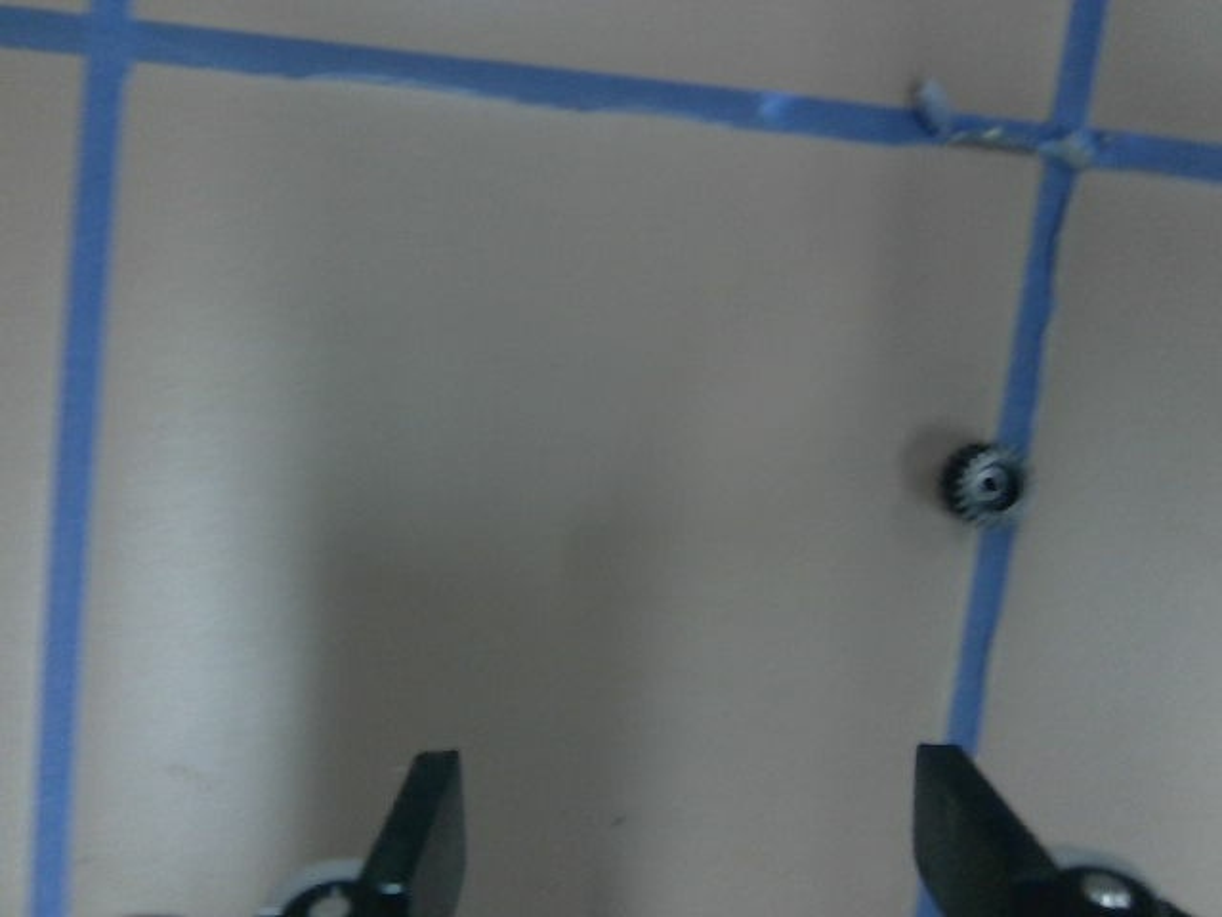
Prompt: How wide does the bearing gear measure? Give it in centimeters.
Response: 2.4

